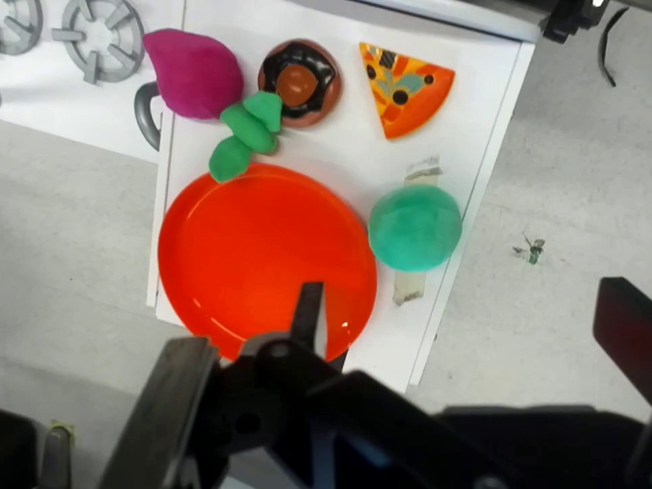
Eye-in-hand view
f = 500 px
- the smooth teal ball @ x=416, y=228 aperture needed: 66 millimeters.
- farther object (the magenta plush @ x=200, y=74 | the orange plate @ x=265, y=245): The orange plate.
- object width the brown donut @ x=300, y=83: 45 millimeters.
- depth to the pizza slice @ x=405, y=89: 344 millimeters.
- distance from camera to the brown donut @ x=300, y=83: 346 millimeters.
